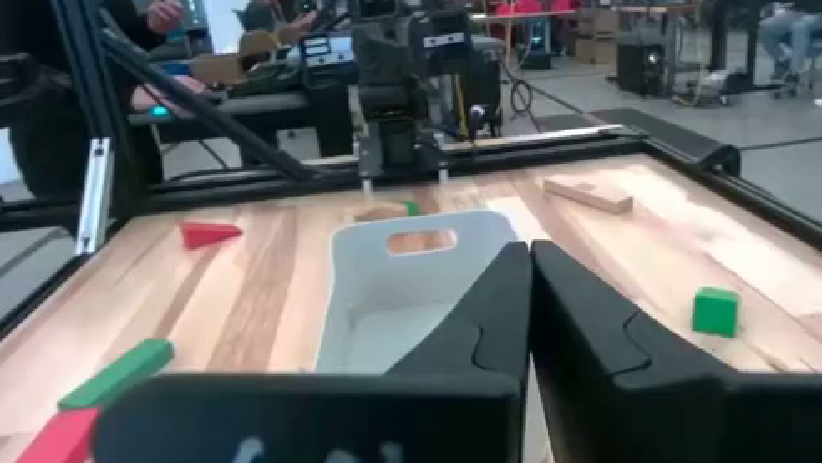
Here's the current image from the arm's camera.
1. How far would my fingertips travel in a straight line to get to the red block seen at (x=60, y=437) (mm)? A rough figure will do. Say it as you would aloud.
three hundred forty-six millimetres
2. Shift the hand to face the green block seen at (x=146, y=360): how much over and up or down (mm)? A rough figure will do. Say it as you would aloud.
two hundred fifty millimetres left; two hundred seven millimetres down
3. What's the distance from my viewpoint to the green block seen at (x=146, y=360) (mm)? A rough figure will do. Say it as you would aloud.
three hundred eighty-six millimetres
